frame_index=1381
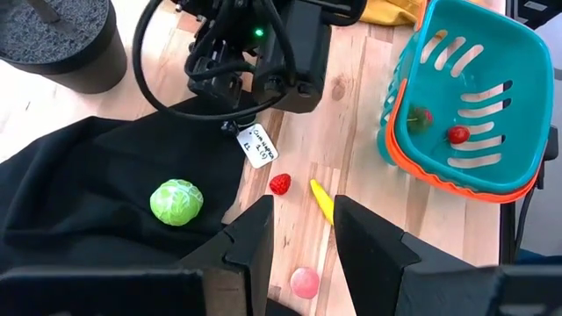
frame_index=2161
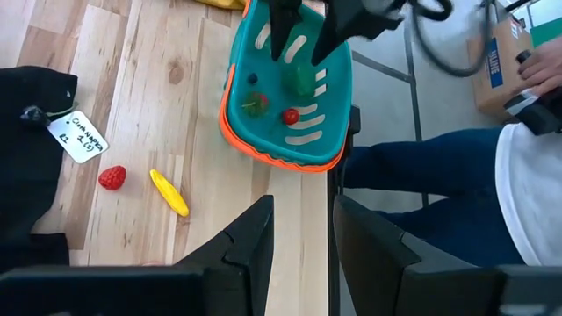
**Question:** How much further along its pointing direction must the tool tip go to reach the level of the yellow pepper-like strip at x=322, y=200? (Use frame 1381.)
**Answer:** 21.0 cm

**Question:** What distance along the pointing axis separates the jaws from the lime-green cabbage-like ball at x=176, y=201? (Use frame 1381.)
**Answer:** 16.1 cm

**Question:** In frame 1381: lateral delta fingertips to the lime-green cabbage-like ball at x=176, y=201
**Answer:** 11.9 cm to the left

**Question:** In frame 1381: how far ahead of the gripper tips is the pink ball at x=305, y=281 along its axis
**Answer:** 15.5 cm

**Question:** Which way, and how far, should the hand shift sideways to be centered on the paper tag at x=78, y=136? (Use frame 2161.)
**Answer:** 23.0 cm to the left

